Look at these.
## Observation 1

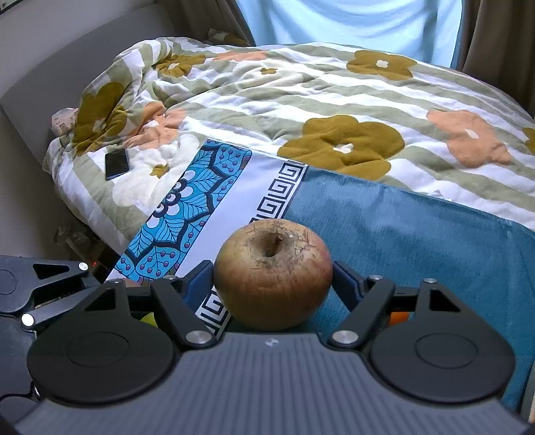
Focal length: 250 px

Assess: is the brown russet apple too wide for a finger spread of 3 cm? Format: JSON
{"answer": true}

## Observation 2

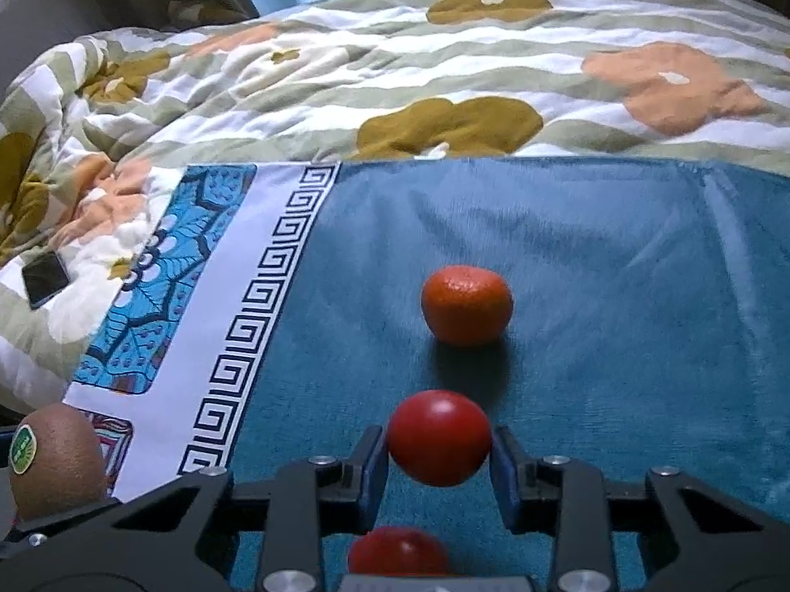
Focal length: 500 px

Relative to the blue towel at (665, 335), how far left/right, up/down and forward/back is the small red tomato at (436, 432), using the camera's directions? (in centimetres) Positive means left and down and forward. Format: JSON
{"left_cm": 10.3, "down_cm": 2.2, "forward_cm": -8.0}

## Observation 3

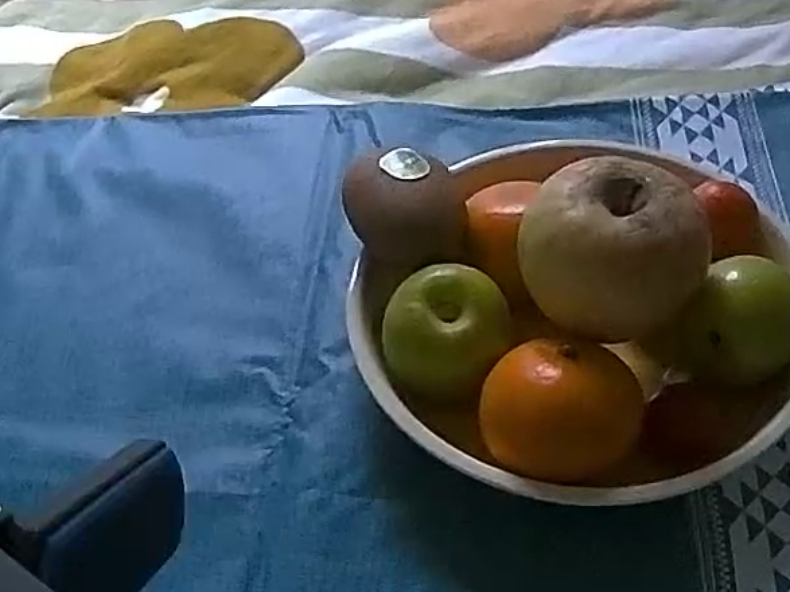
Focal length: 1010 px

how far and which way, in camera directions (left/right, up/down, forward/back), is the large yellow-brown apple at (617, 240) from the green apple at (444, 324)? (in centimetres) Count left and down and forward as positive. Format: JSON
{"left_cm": -6.2, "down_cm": -3.3, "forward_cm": -2.3}

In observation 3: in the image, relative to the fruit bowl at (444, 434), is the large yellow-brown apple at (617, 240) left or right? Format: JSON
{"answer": "right"}

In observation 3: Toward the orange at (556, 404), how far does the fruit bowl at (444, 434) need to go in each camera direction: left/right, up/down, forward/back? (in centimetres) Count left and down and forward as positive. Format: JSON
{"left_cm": -4.0, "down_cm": -1.6, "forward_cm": -2.4}

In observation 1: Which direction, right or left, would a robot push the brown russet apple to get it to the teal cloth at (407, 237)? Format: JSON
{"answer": "right"}

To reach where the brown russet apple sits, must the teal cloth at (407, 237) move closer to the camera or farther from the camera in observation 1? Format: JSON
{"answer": "closer"}

